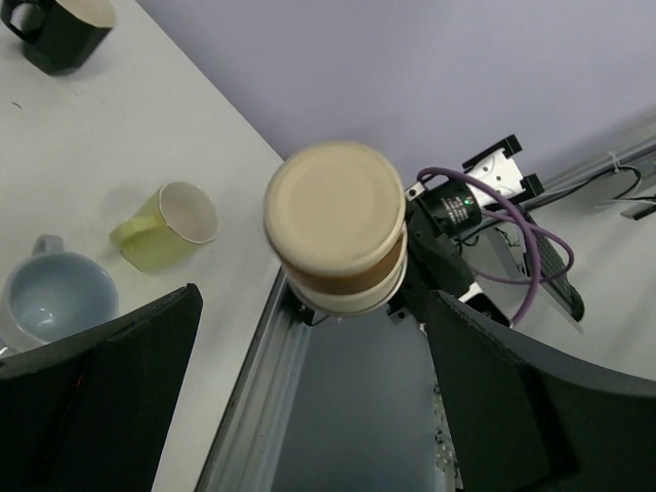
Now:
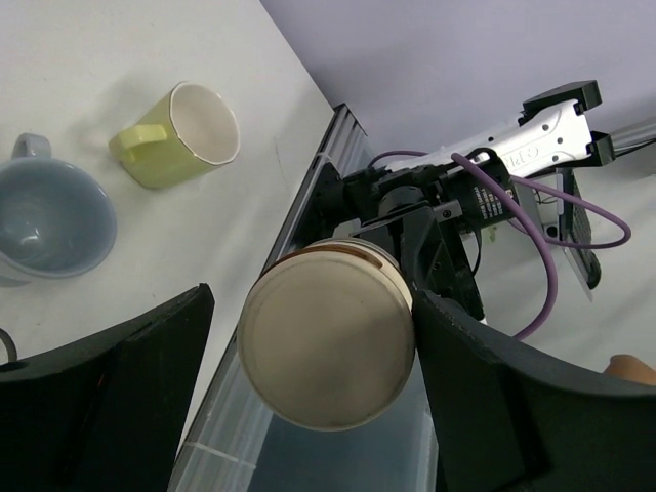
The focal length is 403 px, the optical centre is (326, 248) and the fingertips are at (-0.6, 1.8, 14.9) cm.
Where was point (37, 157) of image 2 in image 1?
[52, 251]
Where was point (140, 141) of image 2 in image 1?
[136, 231]
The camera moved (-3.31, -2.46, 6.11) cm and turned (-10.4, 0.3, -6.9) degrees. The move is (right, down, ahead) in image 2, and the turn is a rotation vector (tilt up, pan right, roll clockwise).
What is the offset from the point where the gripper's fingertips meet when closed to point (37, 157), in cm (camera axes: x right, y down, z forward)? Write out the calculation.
Same point in image 1: (52, 251)
Lens distortion: small, but the point shifts too little to triangulate reliably
Depth by eye ≈ 27.7 cm
Right of the camera ≈ -20.2 cm
Down from the camera ≈ -6.4 cm
Offset = (right, down, depth) - fingertips = (-20.2, -6.4, 27.7) - (-0.6, 1.8, 14.9) = (-19.6, -8.2, 12.8) cm
Would the fingertips close on that exact spot? no
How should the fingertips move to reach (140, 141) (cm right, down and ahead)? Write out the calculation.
Same point in image 1: (136, 231)
Lens distortion: small
With the camera's turn undone = (136, 231) rotated by (10.4, -0.3, 6.9) degrees = (136, 132)
Parallax in y = 132 - 141 = -9 px, too small to triangulate
Depth by eye ≈ 33.8 cm
Right of the camera = (x - centre x) · depth / focal length = (140 - 326) · 33.8 / 403 = -15.6 cm
Down from the camera = (y - centre y) · depth / focal length = (141 - 248) · 33.8 / 403 = -9.0 cm
Offset = (right, down, depth) - fingertips = (-15.6, -9.0, 33.8) - (-0.6, 1.8, 14.9) = (-15.0, -10.8, 18.9) cm
Would the fingertips close on that exact spot? no
